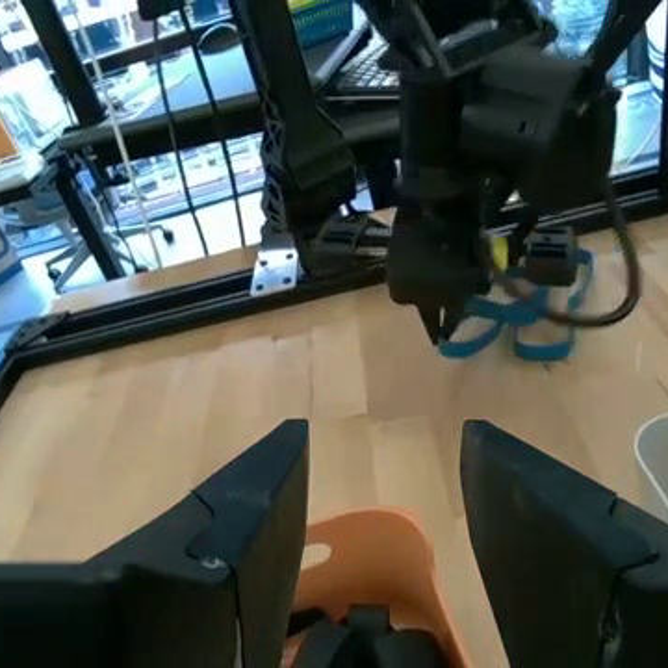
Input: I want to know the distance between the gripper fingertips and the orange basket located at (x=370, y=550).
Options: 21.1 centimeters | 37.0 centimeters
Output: 21.1 centimeters
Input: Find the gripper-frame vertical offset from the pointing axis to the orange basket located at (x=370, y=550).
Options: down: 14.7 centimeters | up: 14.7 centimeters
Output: down: 14.7 centimeters
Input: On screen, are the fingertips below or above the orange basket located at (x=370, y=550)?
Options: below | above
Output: above
